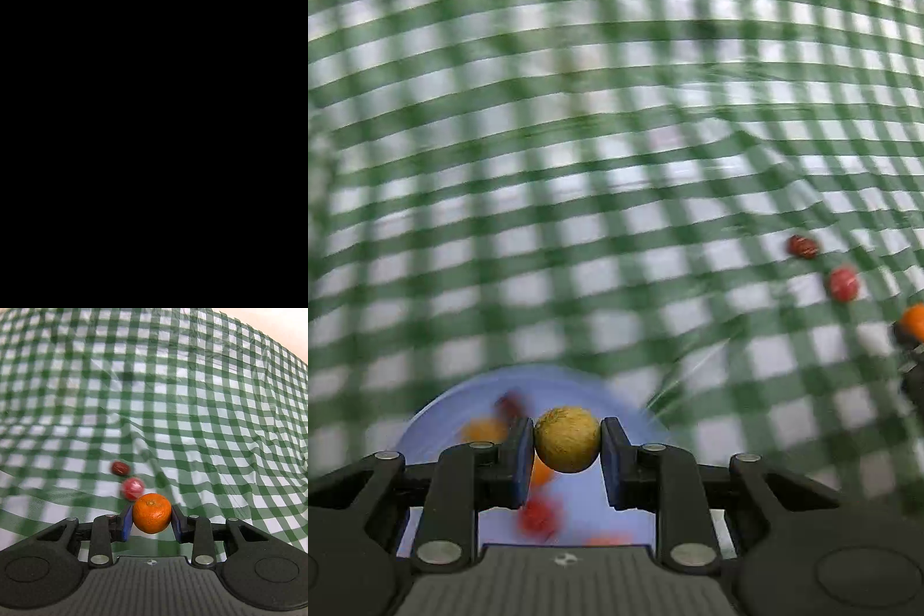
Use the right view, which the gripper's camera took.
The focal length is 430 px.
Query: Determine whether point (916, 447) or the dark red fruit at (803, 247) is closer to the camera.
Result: Point (916, 447) is closer.
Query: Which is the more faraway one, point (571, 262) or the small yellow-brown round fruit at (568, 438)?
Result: Point (571, 262), I'd say.
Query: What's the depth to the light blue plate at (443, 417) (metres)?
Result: Estimated at 0.270 metres.
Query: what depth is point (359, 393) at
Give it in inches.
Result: Roughly 11.3 inches from the viewpoint.
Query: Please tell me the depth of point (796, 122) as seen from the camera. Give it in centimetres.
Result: It's 48.9 centimetres away.
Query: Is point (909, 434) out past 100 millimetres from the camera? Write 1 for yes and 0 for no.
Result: 1
